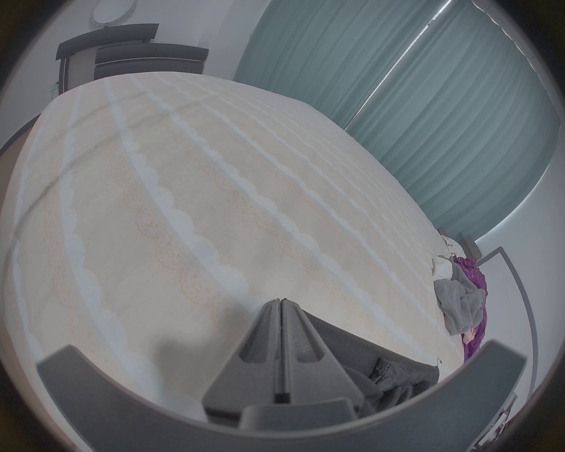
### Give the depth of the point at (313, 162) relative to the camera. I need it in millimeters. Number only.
266

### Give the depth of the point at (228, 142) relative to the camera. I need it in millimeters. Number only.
182

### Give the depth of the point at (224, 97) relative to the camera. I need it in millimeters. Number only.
286

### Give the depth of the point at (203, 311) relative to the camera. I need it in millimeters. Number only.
77

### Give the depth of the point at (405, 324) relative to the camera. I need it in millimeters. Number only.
147

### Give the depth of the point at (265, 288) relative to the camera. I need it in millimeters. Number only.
103

